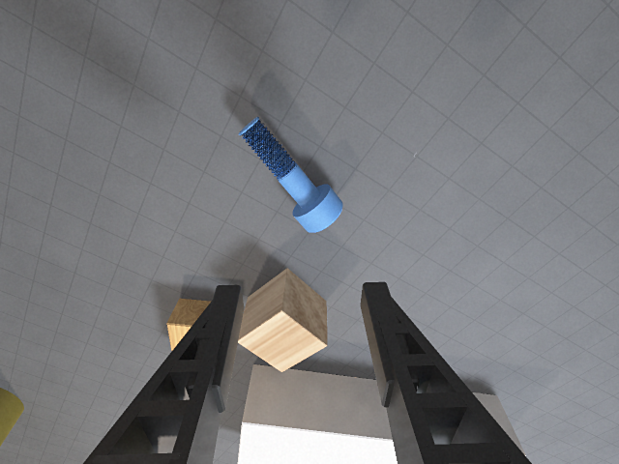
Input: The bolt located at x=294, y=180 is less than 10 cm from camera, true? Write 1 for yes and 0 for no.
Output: 0
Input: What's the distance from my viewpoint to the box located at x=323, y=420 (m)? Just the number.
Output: 0.217
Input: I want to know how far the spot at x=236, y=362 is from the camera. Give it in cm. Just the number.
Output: 24.3
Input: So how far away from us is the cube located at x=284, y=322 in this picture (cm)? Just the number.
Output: 17.1
